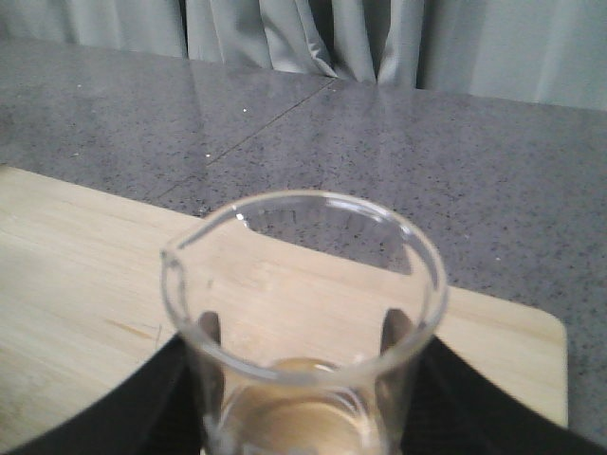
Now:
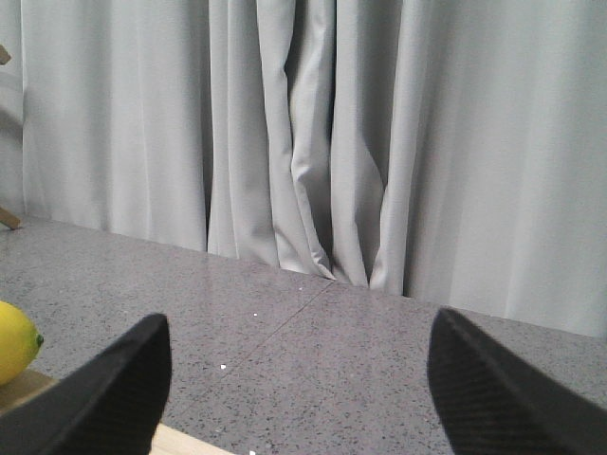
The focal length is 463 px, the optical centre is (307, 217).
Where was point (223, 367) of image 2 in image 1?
[207, 156]
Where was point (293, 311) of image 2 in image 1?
[289, 106]
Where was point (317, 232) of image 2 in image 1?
[314, 19]
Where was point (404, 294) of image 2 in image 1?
[418, 86]
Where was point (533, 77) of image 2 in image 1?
out of view
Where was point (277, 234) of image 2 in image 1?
[267, 27]
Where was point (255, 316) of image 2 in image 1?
[245, 111]
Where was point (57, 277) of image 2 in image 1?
[15, 84]
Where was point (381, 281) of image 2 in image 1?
[392, 71]
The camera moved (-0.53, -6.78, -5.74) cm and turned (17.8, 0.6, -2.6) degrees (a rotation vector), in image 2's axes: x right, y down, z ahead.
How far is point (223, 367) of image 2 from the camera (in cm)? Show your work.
Same point in image 1: (207, 156)
Lens distortion: small
Without the rotation = (207, 156) rotated by (-17.8, -0.6, 2.6) degrees = (201, 296)
Disparity in y = 296 - 367 = -71 px
Pixels from centre = 296 - 217 = 79 px
Depth = (focal length * move down - pixels from centre * move ahead) / disparity = (463 * (-6.78) - 79 * (-5.74)) / (-71) = (-3139.14 - (-453.46)) / (-71) = -2685.68 / (-71) = 37.8 cm
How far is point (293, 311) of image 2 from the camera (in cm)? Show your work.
Same point in image 1: (289, 106)
Lens distortion: small
Without the rotation = (289, 106) rotated by (-17.8, -0.6, 2.6) degrees = (286, 251)
Disparity in y = 251 - 311 = -60 px
Pixels from centre = 251 - 217 = 34 px
Depth = (focal length * move down - pixels from centre * move ahead) / disparity = (463 * (-6.78) - 34 * (-5.74)) / (-60) = (-3139.14 - (-195.16)) / (-60) = -2943.98 / (-60) = 49.1 cm
